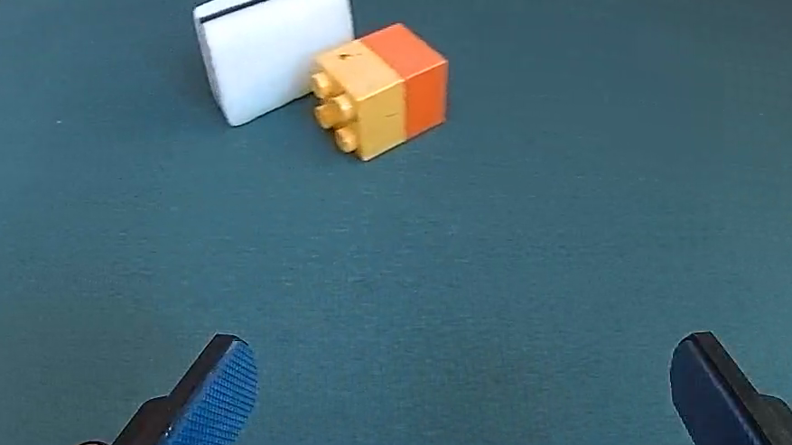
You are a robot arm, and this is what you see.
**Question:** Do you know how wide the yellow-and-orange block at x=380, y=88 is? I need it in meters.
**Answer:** 0.054m

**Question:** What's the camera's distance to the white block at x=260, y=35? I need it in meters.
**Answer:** 0.195m

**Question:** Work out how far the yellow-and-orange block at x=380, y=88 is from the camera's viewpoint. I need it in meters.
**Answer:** 0.189m

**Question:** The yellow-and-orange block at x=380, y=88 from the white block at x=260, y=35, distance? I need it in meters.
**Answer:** 0.054m

